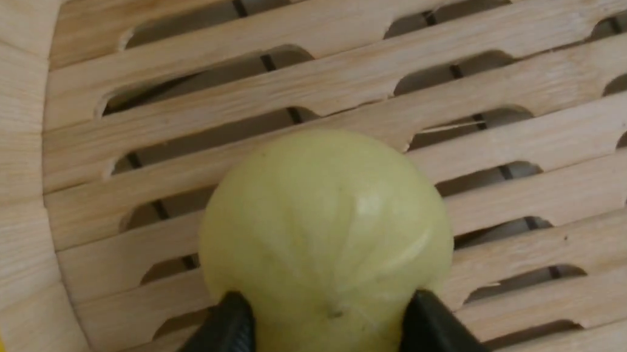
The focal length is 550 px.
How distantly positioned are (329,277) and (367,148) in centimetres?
2.9

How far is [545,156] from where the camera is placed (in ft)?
0.471

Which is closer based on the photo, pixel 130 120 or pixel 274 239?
pixel 274 239

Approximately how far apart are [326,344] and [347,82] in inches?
2.53

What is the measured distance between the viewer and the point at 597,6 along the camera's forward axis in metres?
0.145

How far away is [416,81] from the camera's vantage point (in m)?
0.148

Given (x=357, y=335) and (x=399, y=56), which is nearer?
(x=357, y=335)

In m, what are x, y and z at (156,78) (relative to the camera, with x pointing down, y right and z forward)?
(-0.025, -0.041, 0.143)

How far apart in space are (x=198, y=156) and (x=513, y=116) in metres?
0.083

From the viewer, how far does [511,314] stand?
0.471 feet

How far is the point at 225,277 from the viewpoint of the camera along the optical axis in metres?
0.114

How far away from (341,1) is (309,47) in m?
0.014

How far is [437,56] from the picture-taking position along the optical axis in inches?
5.64

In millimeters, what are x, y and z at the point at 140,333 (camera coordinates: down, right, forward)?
(41, -45, 142)

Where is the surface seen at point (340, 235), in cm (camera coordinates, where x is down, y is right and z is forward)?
(1.2, 0.5, 11.0)

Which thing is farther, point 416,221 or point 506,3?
point 506,3

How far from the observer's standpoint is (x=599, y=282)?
0.144 metres

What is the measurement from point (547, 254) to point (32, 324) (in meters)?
0.127

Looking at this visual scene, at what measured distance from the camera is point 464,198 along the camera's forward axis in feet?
0.468

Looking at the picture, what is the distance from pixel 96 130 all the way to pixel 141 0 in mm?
36

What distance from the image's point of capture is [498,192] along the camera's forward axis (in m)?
0.141
